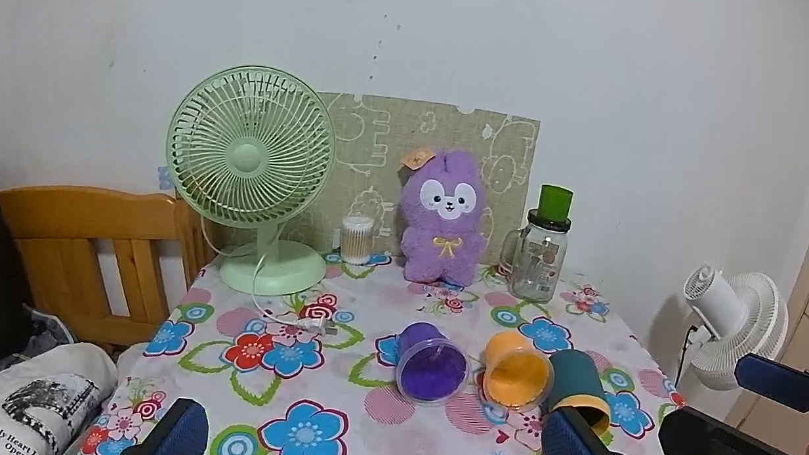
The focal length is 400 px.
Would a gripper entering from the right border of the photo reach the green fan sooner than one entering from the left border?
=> no
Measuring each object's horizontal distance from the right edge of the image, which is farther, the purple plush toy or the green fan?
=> the green fan
